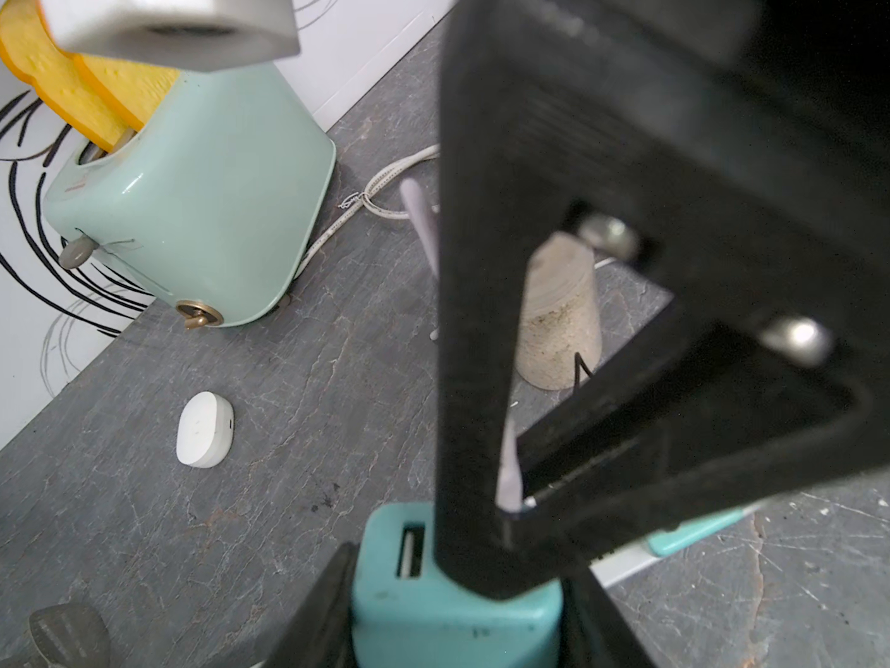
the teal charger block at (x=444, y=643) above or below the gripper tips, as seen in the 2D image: Below
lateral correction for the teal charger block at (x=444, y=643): Left by 0.2 centimetres
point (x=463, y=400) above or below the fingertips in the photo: Above
